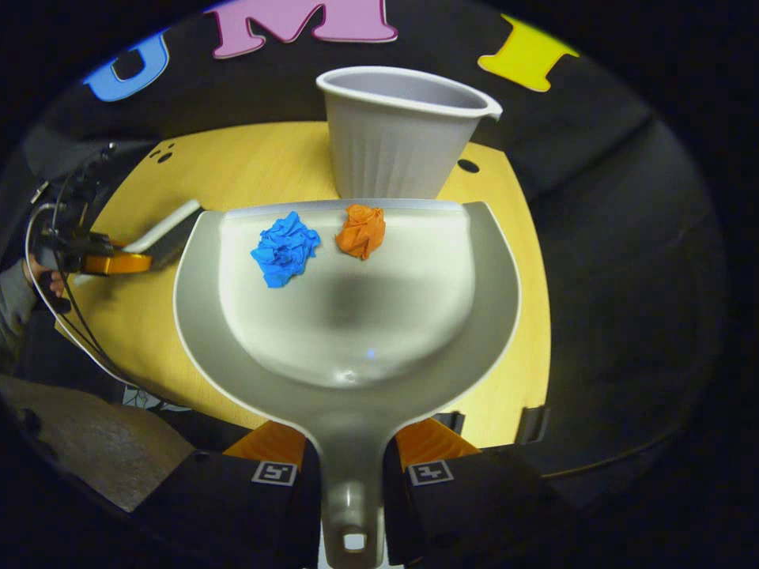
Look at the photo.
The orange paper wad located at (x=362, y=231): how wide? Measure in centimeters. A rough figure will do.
I'd say 3 centimeters.
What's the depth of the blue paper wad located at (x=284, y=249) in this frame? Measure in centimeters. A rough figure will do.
Around 17 centimeters.
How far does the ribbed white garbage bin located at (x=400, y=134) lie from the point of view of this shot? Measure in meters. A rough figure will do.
About 0.19 meters.
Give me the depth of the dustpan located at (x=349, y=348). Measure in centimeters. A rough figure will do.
The camera is 15 centimeters from the dustpan located at (x=349, y=348).
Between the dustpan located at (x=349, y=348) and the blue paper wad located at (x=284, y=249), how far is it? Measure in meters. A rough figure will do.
Around 0.09 meters.
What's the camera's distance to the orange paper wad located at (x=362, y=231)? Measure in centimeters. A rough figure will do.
Approximately 16 centimeters.
